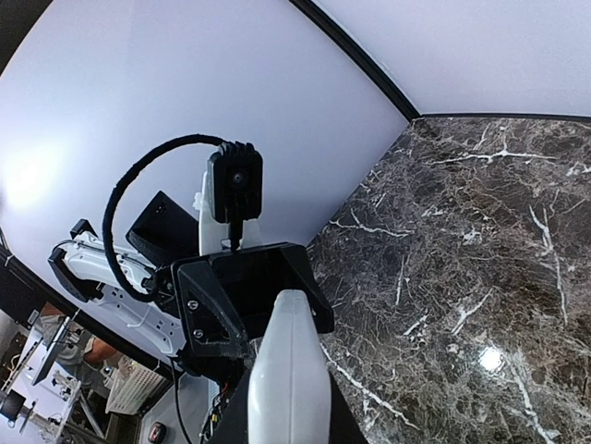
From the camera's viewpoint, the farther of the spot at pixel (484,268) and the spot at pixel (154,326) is the spot at pixel (154,326).
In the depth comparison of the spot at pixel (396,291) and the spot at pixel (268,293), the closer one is the spot at pixel (268,293).
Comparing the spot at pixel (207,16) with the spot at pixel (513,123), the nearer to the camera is the spot at pixel (513,123).
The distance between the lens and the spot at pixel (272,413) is 5.6 centimetres.
